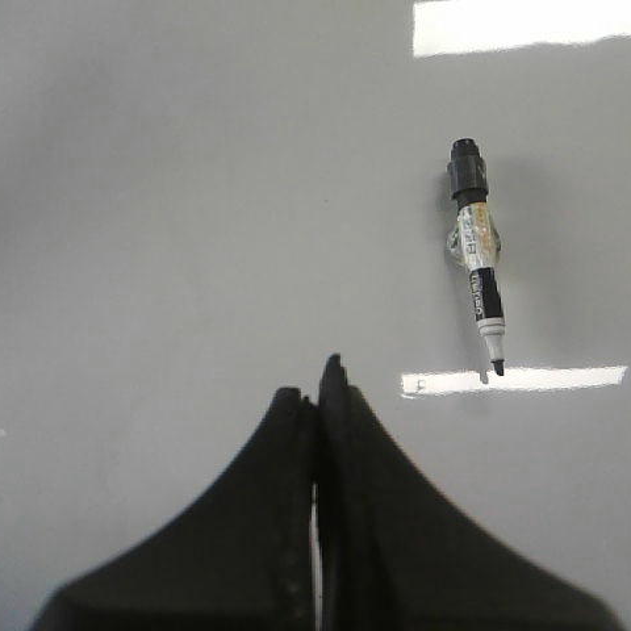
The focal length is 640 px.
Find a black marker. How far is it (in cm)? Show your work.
Pixel: (472, 242)
Edge pixels: (467, 138), (479, 330)
Size in the image = √((479 - 467)² + (330 - 138)²) = 192 px
Actual size ≈ 11.0 cm
Depth = focal length × actual size / size in the image = 640 × 11.0 / 192 = 36.7 cm
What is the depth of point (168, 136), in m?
0.41
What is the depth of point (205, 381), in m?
0.37
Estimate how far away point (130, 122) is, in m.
0.41
